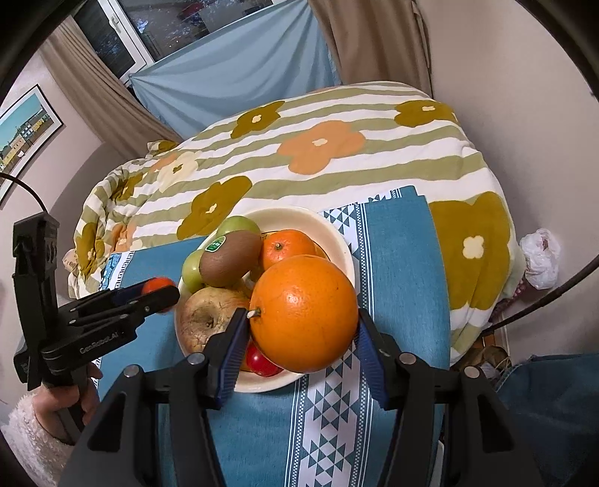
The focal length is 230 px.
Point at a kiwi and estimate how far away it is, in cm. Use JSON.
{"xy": [229, 257], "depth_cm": 18.6}
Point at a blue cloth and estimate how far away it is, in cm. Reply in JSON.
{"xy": [300, 66], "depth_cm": 101.5}
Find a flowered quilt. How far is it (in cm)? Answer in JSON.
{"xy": [329, 147], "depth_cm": 65.0}
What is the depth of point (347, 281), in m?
0.11
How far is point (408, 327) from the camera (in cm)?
17.5
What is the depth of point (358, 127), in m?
0.66
